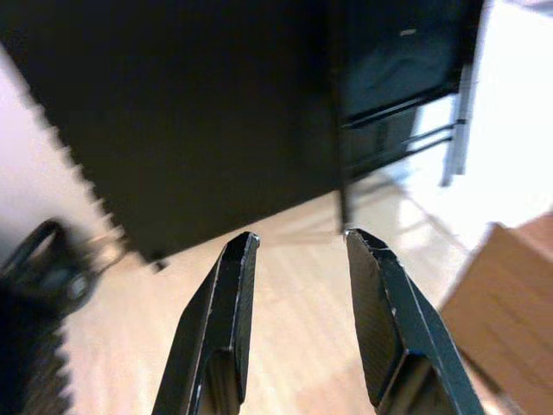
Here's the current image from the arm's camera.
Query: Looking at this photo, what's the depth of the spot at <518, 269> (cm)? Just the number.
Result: 51.2
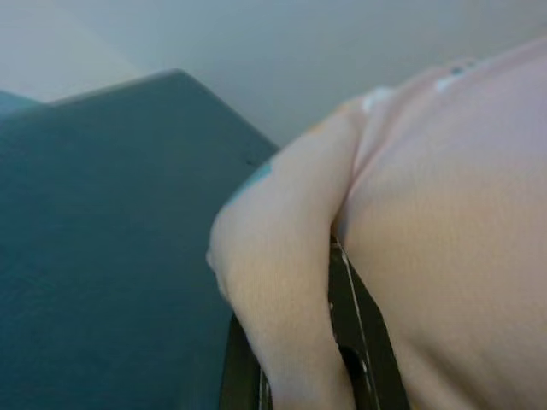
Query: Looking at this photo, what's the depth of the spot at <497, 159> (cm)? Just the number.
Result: 9.1
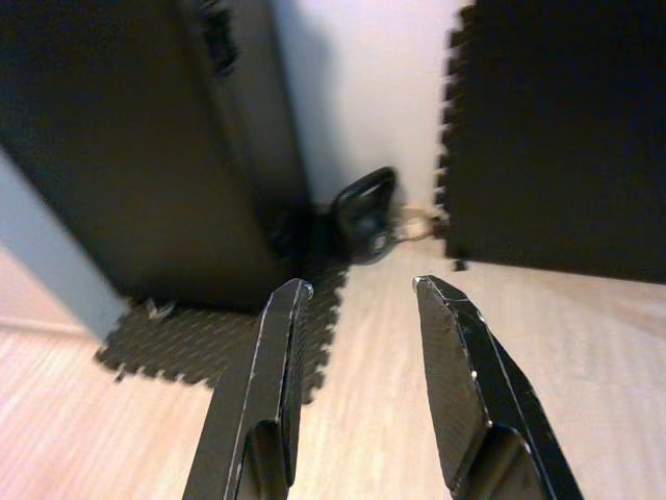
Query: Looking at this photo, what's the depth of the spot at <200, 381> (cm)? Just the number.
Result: 92.9
